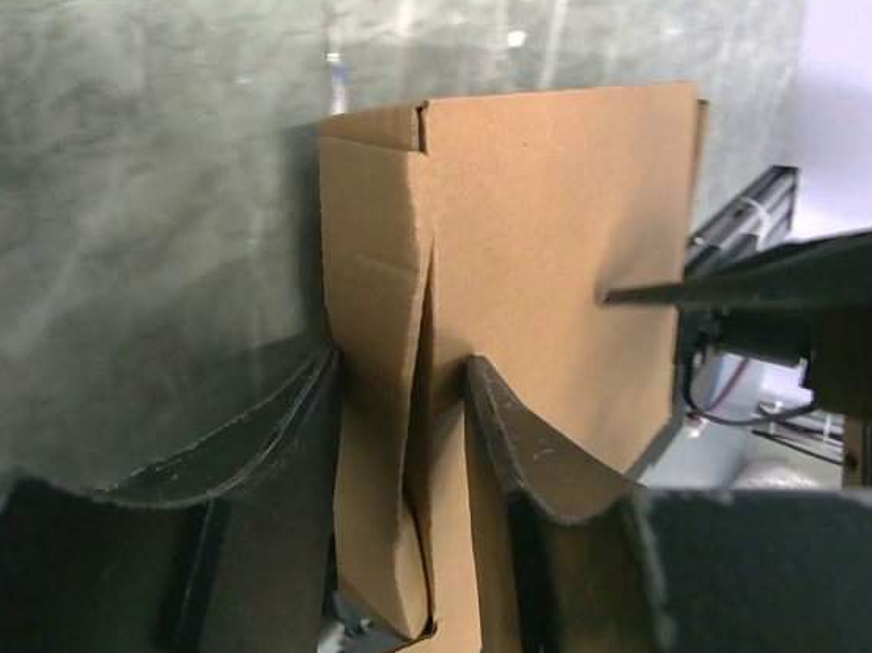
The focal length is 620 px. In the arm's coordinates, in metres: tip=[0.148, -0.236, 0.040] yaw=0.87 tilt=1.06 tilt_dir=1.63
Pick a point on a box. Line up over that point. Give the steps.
Box: at (484, 217)
Spot straight below the gripper: (406, 365)
Offset right in the picture ≈ 0.014 m
Offset up in the picture ≈ 0.035 m
Picture right, in the arm's axes = (cos(yaw), sin(yaw)) = (cos(0.87), sin(0.87)) = (0.645, 0.764)
Picture up, in the arm's axes = (-sin(yaw), cos(yaw)) = (-0.764, 0.645)
Move = offset right × picture right + offset up × picture up = 0.014 × (0.645, 0.764) + 0.035 × (-0.764, 0.645) = (-0.018, 0.033) m
Target = tip + move = (0.148, -0.236) + (-0.018, 0.033) = (0.130, -0.203) m
Distance to move = √((-0.018)² + 0.033²) = 0.038 m
Lined up to begin with (within 0.02 m)? 0.038 ≥ 0.02, so no
